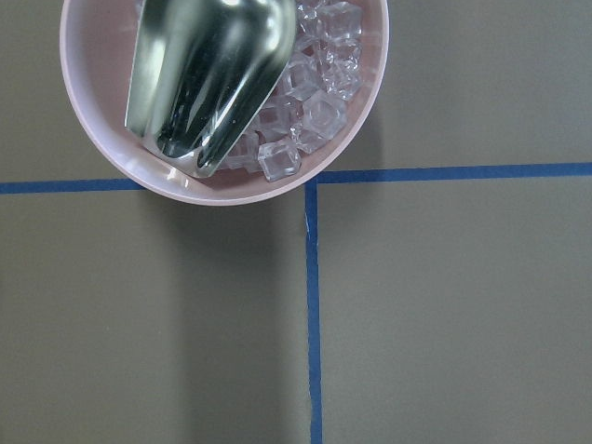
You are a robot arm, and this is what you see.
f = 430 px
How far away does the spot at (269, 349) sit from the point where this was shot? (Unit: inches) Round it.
It's roughly 14 in from the lens.

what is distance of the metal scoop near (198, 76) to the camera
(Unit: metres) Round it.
I'd estimate 0.28 m.

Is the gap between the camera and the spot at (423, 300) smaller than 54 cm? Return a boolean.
true

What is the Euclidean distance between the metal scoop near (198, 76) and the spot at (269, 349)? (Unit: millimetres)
222 mm or so.

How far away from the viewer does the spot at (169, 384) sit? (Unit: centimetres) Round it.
37 cm.

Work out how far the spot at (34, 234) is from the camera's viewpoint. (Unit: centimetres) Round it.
It's about 38 cm away.

